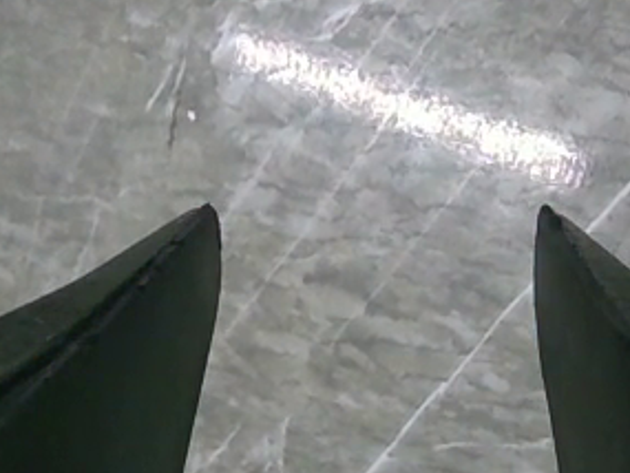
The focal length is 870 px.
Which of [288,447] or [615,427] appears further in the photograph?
[288,447]

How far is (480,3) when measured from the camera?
0.871 feet

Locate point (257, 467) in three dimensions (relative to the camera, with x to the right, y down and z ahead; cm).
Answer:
(-2.3, 9.5, 38.0)

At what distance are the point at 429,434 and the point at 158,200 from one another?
0.469ft

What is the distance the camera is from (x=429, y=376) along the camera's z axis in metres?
0.320

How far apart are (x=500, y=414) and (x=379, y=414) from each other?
0.163 feet

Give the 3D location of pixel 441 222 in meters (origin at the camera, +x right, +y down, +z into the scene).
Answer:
(0.043, -0.005, 0.298)

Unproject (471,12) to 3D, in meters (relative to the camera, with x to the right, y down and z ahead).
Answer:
(0.050, -0.071, 0.268)

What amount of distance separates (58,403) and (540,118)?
211 mm

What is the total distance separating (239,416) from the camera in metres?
0.377

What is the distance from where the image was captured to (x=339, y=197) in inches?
12.48

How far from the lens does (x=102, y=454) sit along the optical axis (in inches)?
3.91

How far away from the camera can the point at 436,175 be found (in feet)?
0.961

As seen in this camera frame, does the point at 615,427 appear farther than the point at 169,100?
No

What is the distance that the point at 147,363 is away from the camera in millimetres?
113

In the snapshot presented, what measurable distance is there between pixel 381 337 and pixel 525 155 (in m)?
0.091

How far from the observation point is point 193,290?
134 mm

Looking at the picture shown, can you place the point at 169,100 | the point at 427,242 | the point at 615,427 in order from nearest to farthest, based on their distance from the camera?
the point at 615,427 → the point at 427,242 → the point at 169,100

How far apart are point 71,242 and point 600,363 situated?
1.100ft

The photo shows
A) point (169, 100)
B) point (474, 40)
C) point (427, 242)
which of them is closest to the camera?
point (474, 40)

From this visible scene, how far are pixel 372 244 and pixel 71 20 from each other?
159 mm

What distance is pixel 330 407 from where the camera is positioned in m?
0.349
